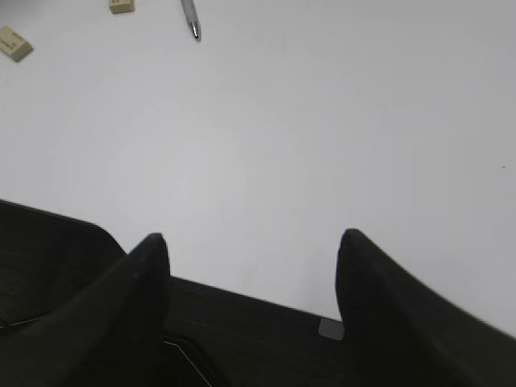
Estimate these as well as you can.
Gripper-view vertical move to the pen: Up
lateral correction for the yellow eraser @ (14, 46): Left
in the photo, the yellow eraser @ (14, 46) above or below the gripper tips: Above
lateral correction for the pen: Left
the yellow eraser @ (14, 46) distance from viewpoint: 0.368 m
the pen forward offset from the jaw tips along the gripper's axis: 0.322 m
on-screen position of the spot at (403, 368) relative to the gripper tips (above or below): Below
